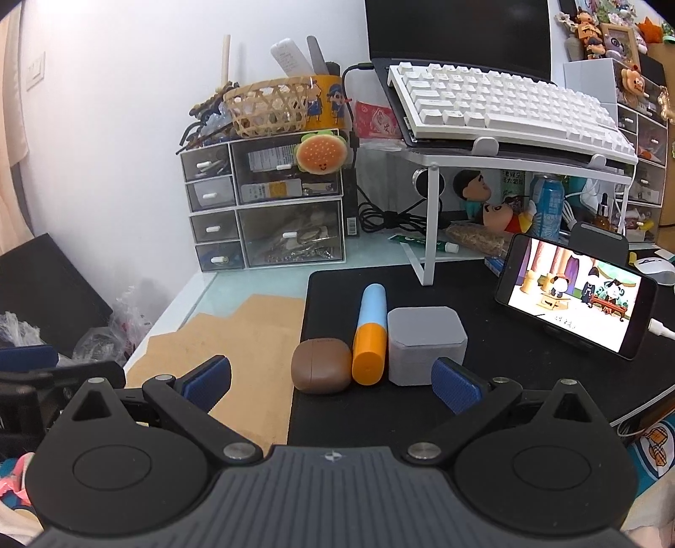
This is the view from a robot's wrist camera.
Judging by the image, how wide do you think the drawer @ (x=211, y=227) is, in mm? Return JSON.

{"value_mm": 40}

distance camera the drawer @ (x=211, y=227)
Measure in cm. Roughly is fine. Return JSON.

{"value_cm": 41}

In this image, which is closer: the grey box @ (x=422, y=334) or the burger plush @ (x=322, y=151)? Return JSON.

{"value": "grey box"}

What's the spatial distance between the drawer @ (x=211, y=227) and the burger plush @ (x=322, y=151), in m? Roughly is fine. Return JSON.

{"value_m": 0.19}

